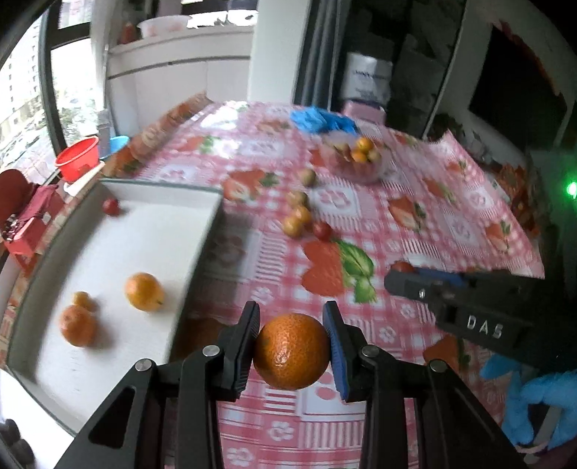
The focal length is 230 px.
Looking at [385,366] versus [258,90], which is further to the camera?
[258,90]

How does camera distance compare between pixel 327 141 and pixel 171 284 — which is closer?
pixel 171 284

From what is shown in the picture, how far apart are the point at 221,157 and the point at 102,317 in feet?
1.011

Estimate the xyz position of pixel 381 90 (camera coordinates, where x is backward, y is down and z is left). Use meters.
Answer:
(-1.119, -0.890, -0.556)

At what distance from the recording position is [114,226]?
23.6cm

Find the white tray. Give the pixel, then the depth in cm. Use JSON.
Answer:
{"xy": [204, 236], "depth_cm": 20.8}

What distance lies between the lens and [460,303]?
78mm

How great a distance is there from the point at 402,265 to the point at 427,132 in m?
1.983

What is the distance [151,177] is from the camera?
1.044 feet

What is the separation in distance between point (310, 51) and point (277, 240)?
49.25 inches

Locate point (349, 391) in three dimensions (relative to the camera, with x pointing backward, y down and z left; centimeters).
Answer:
(-5.9, 5.0, -2.0)

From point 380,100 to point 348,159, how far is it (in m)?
1.210

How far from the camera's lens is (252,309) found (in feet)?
0.345

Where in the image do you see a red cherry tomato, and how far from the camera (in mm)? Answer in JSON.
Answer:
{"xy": [111, 206], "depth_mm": 238}

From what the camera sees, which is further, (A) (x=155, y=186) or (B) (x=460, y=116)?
(B) (x=460, y=116)

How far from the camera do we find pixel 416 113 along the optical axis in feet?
4.776

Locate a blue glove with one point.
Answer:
(541, 399)

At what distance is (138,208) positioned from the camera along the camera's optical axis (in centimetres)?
26.2

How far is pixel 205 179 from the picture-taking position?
326mm

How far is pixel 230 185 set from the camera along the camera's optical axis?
0.321 meters
